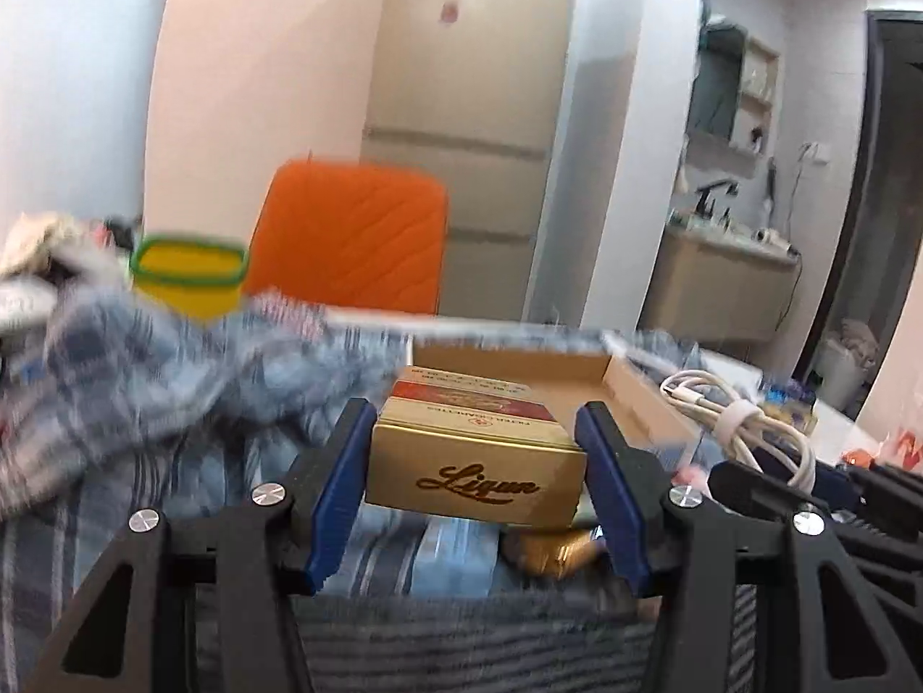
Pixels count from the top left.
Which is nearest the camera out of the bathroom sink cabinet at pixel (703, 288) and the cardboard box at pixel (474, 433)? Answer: the cardboard box
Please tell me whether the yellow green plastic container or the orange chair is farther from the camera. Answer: the orange chair
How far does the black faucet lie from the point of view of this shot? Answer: 183.1 cm
